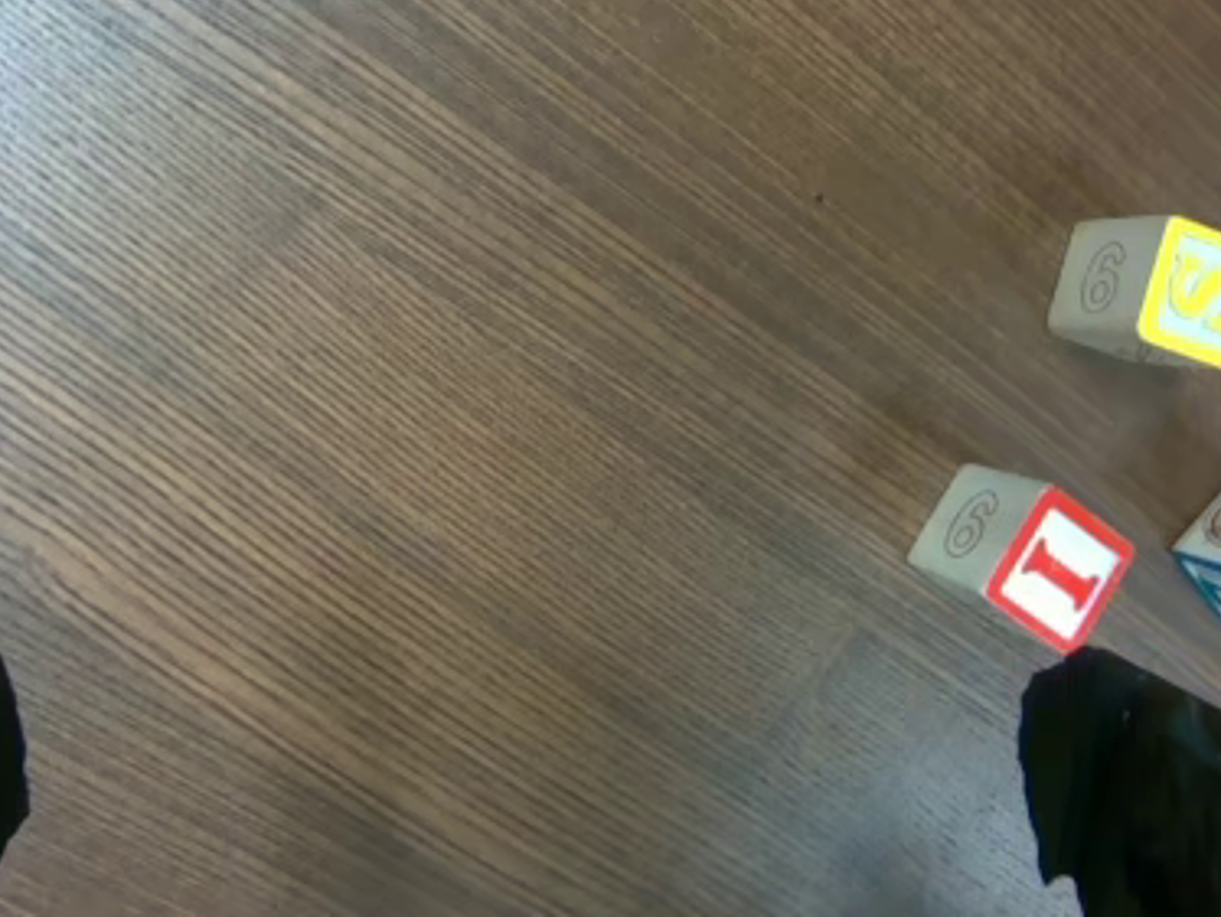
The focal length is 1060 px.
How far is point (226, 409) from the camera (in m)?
0.226
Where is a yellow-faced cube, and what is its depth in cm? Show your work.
Location: (1160, 292)
Endpoints: (1137, 359), (1179, 221)
Size in the image = sqrt((1179 - 1137)^2 + (359 - 221)^2) = 144 px
True size: about 3.3 cm
Distance from the camera = focal length * true size / size in the image = 1060 * 3.3 / 144 = 24.3 cm
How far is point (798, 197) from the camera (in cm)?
25.2
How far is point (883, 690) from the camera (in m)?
0.262
